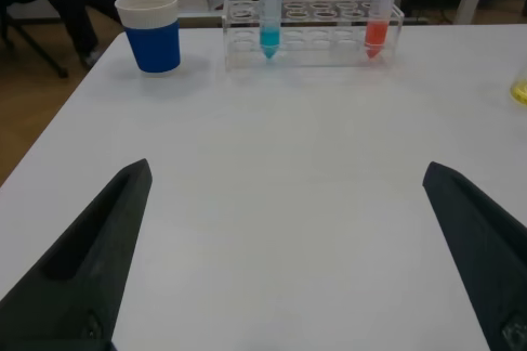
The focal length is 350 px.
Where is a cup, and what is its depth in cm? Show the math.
Position in the image: (147, 9)
Edge pixels: (127, 34), (178, 31)
Span in pixels = √((178 − 127)² + (34 − 31)²) = 51 px
Physical span ≈ 6.4 cm
Depth = focal length × physical span ÷ span in pixels = 350 × 6.4 ÷ 51 = 43.9 cm
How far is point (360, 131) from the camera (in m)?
0.390
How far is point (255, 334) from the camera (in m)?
0.229
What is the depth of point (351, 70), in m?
0.496
